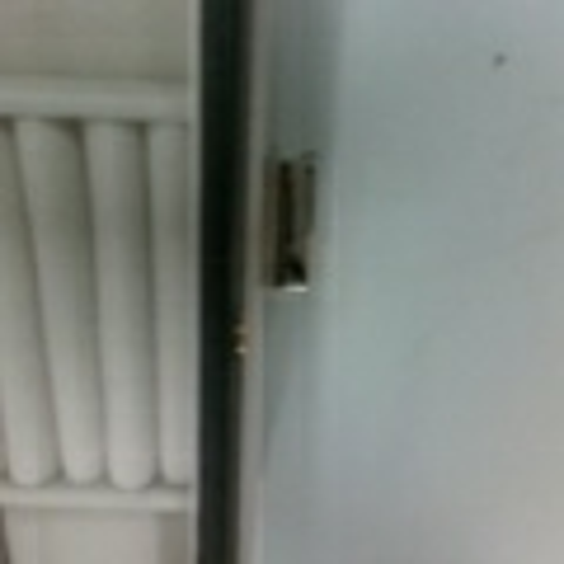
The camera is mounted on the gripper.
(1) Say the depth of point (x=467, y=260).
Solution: 234 millimeters.
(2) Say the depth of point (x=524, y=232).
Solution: 229 millimeters.
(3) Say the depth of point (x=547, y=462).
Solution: 269 millimeters.
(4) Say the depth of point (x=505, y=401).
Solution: 257 millimeters.
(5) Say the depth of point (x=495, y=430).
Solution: 263 millimeters.
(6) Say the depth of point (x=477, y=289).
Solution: 238 millimeters.
